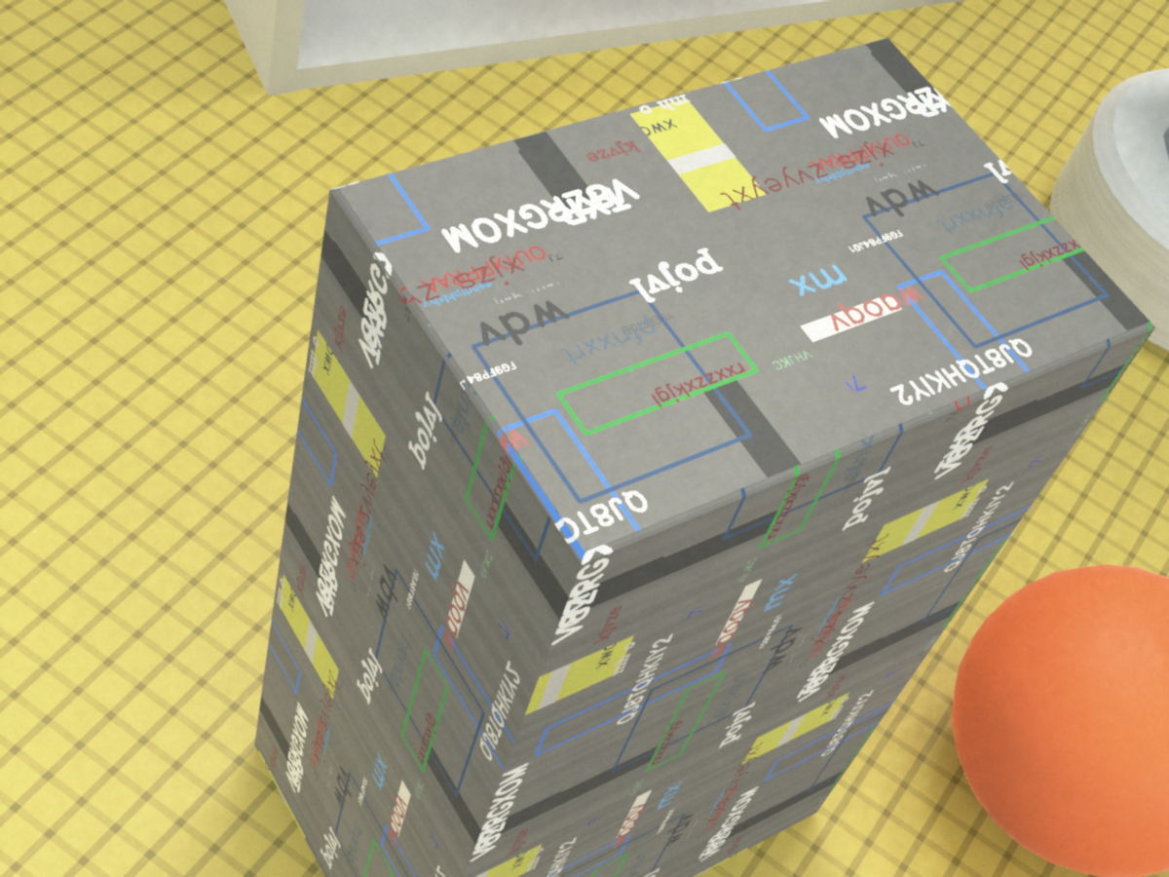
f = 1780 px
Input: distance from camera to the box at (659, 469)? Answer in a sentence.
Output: From where the picture was taken, the box at (659, 469) is about 0.209 m away.
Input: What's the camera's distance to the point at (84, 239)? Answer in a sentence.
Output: Looking through the camera, the point at (84, 239) is about 0.412 m away.
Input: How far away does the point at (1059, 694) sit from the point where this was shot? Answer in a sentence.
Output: The point at (1059, 694) lies at roughly 0.330 m from the camera.
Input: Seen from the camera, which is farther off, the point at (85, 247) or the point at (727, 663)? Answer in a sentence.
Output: In terms of distance to the camera, between the point at (85, 247) and the point at (727, 663) the larger belongs to the point at (85, 247).
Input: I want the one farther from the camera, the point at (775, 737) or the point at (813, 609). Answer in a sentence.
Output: In terms of distance to the camera, between the point at (775, 737) and the point at (813, 609) the larger belongs to the point at (775, 737).
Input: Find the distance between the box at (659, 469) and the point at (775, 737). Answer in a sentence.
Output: The box at (659, 469) and the point at (775, 737) sit about 0.104 m from each other.
